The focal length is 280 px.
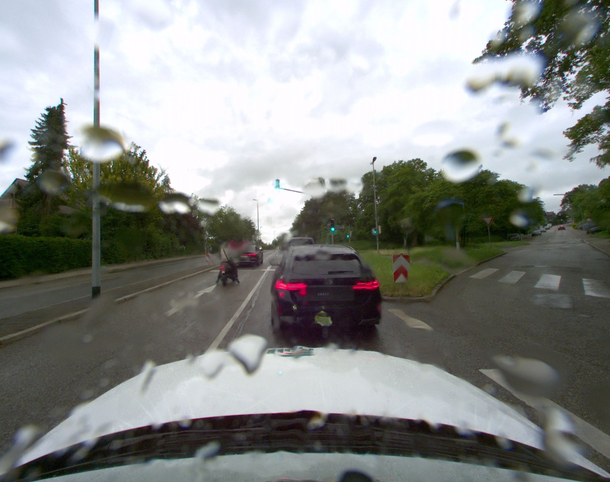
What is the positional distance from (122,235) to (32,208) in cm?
838

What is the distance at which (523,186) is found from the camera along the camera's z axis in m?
57.1

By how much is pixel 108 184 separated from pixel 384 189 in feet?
132

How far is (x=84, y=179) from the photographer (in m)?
22.2

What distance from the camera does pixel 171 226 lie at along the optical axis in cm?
3685

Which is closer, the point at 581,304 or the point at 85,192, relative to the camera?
the point at 581,304

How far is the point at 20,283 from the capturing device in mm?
12818

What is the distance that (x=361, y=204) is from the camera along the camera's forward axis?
52.8 m

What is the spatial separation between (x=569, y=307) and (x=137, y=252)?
30230 millimetres

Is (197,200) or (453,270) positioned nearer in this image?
(453,270)

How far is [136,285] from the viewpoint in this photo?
981 cm

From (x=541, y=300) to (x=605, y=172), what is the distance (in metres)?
21.3

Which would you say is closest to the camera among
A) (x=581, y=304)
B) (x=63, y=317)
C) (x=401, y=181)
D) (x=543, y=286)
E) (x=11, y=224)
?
(x=63, y=317)

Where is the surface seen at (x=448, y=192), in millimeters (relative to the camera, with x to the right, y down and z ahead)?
(8692, -2957, 17907)

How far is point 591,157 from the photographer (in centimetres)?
4038

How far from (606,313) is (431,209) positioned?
15.2 m

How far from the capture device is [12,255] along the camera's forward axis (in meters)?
13.8

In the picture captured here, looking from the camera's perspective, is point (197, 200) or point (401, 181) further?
point (197, 200)

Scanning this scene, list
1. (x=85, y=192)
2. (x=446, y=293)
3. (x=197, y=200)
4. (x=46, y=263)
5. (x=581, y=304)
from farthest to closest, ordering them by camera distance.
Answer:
(x=197, y=200), (x=85, y=192), (x=46, y=263), (x=446, y=293), (x=581, y=304)

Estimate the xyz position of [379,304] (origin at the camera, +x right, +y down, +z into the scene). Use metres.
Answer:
(1.10, 0.93, 4.32)

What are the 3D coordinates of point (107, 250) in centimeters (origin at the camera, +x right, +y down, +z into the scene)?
(-1623, 76, 2219)

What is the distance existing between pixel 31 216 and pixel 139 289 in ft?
75.9

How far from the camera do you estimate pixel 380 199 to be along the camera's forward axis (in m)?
47.7
